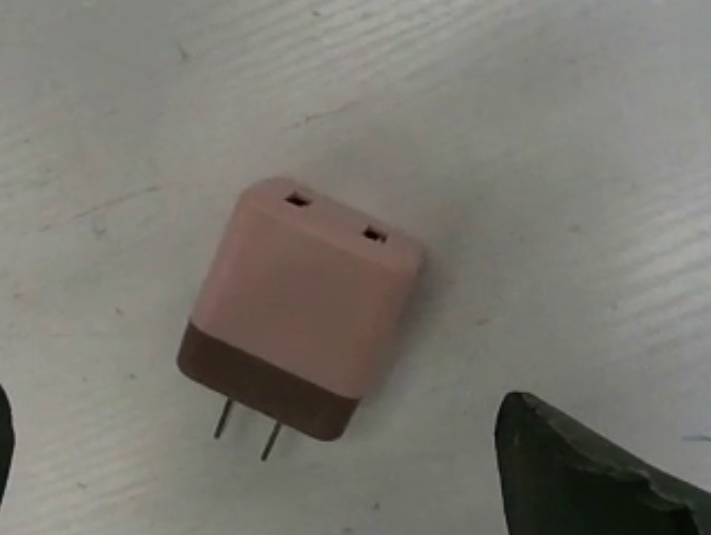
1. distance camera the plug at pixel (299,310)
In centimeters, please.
approx. 18.2 centimetres
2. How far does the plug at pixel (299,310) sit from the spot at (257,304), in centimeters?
approx. 0.9 centimetres
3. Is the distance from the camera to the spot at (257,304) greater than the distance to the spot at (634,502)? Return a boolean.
true
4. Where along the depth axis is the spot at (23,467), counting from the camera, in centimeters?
approx. 23.6 centimetres
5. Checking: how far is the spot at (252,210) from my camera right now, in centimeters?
approx. 18.0 centimetres
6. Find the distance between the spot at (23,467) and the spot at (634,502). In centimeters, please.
approx. 18.9 centimetres
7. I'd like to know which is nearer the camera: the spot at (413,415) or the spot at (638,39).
the spot at (638,39)
